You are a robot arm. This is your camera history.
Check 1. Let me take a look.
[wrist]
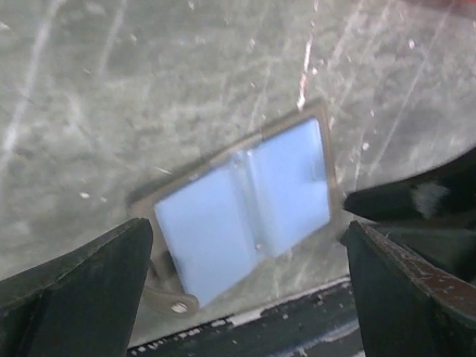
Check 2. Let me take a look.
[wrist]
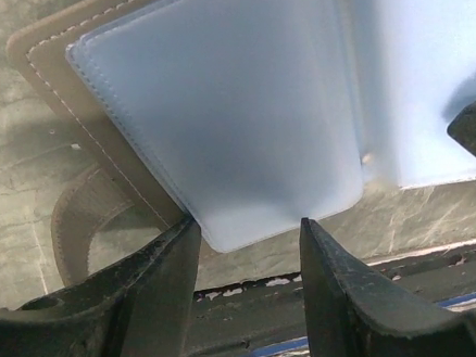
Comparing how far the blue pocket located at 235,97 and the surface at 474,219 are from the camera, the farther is the surface at 474,219.
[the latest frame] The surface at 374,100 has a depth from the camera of 0.129 meters.
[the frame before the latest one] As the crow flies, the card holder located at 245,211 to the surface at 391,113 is 0.170 meters.
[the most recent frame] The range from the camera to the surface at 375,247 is 0.201 meters.
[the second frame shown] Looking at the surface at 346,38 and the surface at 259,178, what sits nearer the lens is the surface at 346,38.
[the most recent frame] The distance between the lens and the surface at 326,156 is 0.139 meters.
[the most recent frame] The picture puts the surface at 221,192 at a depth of 0.139 meters.
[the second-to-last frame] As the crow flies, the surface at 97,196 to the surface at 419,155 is 0.314 meters.
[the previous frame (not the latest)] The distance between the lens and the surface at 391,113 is 0.369 meters.
